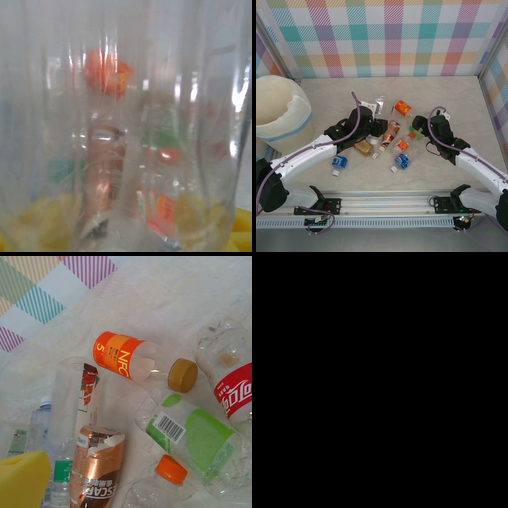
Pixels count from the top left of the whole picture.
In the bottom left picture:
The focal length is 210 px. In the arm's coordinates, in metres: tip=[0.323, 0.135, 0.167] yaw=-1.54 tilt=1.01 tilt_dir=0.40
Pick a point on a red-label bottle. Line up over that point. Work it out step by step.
Red-label bottle: at (250, 392)
Where the gripper would land: (212, 470)
Error right in the picture ≈ 0.042 m
Error up in the picture ≈ 0.057 m
Picture right, in the arm's axes = (cos(yaw), sin(yaw)) = (cos(-1.54), sin(-1.54)) = (0.031, -1.000)
Picture up, in the arm's axes = (-sin(yaw), cos(yaw)) = (1.000, 0.031)
Move = error right · picture right + error up · picture up = 0.042 · (0.031, -1.000) + 0.057 · (1.000, 0.031) = (0.058, -0.040) m
Goal = tip + move = (0.323, 0.135) + (0.058, -0.040) = (0.381, 0.095) m
Distance to move = √(0.058² + (-0.040)²) = 0.070 m
Lined up before moving (within 0.02 m)? 0.070 ≥ 0.02, so no
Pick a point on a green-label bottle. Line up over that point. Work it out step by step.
Green-label bottle: at (198, 437)
Where the gripper would land: (212, 470)
Error right in the picture ≈ -0.008 m
Error up in the picture ≈ 0.027 m
Picture right, in the arm's axes = (cos(yaw), sin(yaw)) = (cos(-1.54), sin(-1.54)) = (0.031, -1.000)
Picture up, in the arm's axes = (-sin(yaw), cos(yaw)) = (1.000, 0.031)
Move = error right · picture right + error up · picture up = -0.008 · (0.031, -1.000) + 0.027 · (1.000, 0.031) = (0.027, 0.009) m
Goal = tip + move = (0.323, 0.135) + (0.027, 0.009) = (0.350, 0.144) m
Distance to move = √(0.027² + 0.009²) = 0.028 m
Lined up before moving (within 0.02 m)? 0.028 ≥ 0.02, so no
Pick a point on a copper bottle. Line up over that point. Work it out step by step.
Copper bottle: at (95, 471)
Where the gripper would land: (212, 470)
Error right in the picture ≈ -0.134 m
Error up in the picture ≈ 0.003 m
Picture right, in the arm's axes = (cos(yaw), sin(yaw)) = (cos(-1.54), sin(-1.54)) = (0.031, -1.000)
Picture up, in the arm's axes = (-sin(yaw), cos(yaw)) = (1.000, 0.031)
Move = error right · picture right + error up · picture up = -0.134 · (0.031, -1.000) + 0.003 · (1.000, 0.031) = (-0.001, 0.134) m
Goal = tip + move = (0.323, 0.135) + (-0.001, 0.134) = (0.322, 0.269) m
Distance to move = √((-0.001)² + 0.134²) = 0.134 m
Lined up before moving (within 0.02 m)? 0.134 ≥ 0.02, so no
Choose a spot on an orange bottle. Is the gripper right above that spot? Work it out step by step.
Orange bottle: at (130, 359)
Where the gripper would land: (212, 470)
Error right in the picture ≈ -0.083 m
Error up in the picture ≈ 0.132 m
Picture right, in the arm's axes = (cos(yaw), sin(yaw)) = (cos(-1.54), sin(-1.54)) = (0.031, -1.000)
Picture up, in the arm's axes = (-sin(yaw), cos(yaw)) = (1.000, 0.031)
Move = error right · picture right + error up · picture up = -0.083 · (0.031, -1.000) + 0.132 · (1.000, 0.031) = (0.129, 0.087) m
Goal = tip + move = (0.323, 0.135) + (0.129, 0.087) = (0.452, 0.222) m
Distance to move = √(0.129² + 0.087²) = 0.156 m
Lined up (within 0.02 m)? 0.156 ≥ 0.02, so no
